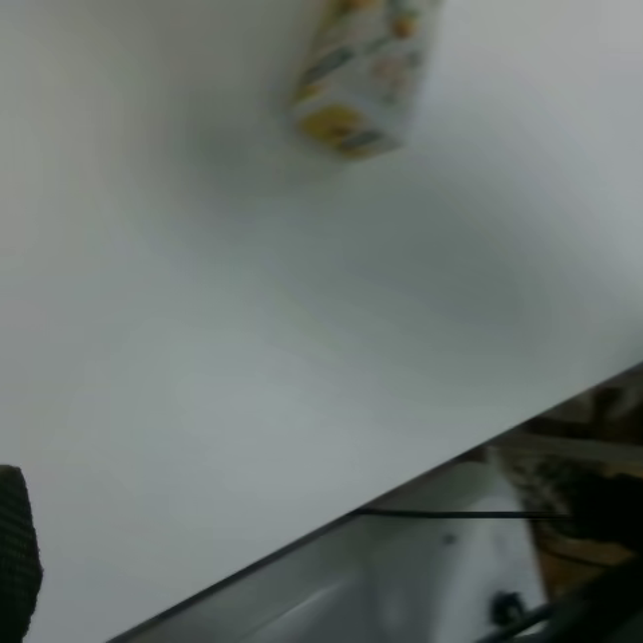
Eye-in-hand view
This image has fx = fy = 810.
Check whether the end effector's approach axis comes within 1.8 inches of the box located at (362, 68). (yes/no) yes
fingertips to the box located at (362, 68), forward component along the tool axis only? Answer in a sentence. That'd be 10 inches.
